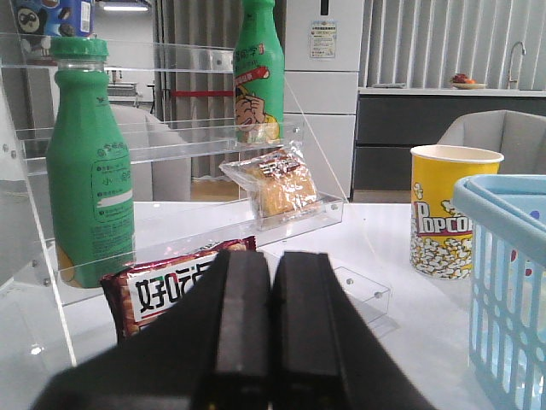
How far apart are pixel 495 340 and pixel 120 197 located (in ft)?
1.121

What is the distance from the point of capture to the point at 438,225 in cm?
58.5

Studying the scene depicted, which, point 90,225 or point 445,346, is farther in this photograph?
point 445,346

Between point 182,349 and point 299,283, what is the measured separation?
0.034 m

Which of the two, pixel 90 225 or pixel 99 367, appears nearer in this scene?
pixel 99 367

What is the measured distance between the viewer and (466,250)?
0.589 metres

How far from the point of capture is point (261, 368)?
0.072 m

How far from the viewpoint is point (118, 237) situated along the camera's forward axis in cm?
36.2

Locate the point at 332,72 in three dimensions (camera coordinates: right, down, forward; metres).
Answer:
(0.504, -0.979, 3.610)

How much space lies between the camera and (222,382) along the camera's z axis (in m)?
0.070

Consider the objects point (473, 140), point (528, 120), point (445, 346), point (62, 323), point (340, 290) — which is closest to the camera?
point (340, 290)

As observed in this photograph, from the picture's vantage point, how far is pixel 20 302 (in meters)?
0.516

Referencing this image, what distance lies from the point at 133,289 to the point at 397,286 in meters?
0.384

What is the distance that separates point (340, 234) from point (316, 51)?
3069 millimetres

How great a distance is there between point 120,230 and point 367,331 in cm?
31.8

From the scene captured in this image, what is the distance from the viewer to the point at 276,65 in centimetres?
52.8

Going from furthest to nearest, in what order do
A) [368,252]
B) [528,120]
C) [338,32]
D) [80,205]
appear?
[338,32]
[528,120]
[368,252]
[80,205]

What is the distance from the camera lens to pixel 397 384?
0.068 metres

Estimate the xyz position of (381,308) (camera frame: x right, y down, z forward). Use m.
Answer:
(0.134, 0.153, 0.523)

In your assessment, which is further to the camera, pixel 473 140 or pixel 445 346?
pixel 473 140

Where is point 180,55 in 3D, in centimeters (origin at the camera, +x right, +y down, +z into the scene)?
(-12.0, -16.7, 54.1)

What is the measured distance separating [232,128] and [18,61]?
8.97 inches

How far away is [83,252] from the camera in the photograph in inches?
13.76
